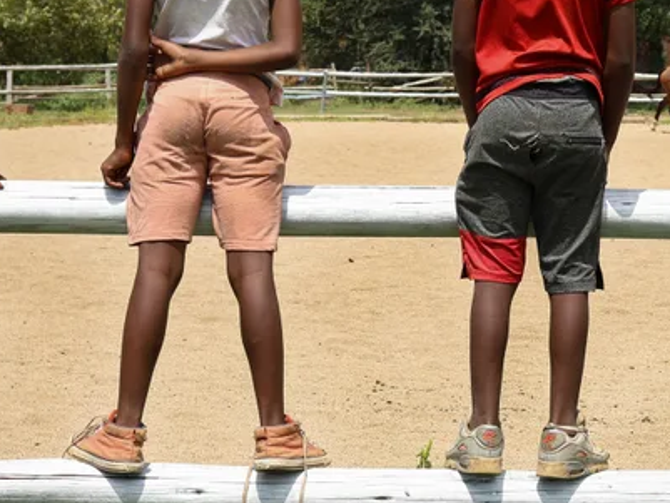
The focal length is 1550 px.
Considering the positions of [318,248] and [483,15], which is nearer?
[483,15]

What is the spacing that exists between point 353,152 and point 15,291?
10.2 metres

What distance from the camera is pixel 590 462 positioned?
329 centimetres

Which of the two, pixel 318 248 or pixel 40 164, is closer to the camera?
pixel 318 248

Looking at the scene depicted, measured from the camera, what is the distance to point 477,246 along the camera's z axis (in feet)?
11.0

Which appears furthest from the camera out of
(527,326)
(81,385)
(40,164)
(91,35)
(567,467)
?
(91,35)

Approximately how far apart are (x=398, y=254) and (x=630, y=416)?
252 inches

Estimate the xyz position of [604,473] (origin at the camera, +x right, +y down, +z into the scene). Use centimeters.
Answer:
(58, 48, 333)

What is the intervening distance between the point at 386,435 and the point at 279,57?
15.3ft

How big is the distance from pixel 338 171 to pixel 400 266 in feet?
20.4

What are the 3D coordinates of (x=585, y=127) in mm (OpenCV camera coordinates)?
(540, -266, 3308)

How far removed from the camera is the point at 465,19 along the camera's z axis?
11.2 ft

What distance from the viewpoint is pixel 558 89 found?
3351 mm

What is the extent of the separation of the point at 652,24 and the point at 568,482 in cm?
3556

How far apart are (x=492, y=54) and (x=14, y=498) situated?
138 centimetres

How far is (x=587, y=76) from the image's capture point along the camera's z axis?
3.36m

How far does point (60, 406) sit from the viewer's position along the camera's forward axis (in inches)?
345

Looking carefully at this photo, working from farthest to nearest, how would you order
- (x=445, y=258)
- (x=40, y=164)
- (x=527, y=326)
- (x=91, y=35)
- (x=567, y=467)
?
(x=91, y=35) → (x=40, y=164) → (x=445, y=258) → (x=527, y=326) → (x=567, y=467)

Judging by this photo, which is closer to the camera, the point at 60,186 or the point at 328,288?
the point at 60,186

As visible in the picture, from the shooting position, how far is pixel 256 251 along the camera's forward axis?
3.41m

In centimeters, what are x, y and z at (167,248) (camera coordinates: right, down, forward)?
(-36, -1, 344)

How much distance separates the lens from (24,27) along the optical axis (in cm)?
3781

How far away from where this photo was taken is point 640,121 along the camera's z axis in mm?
29509
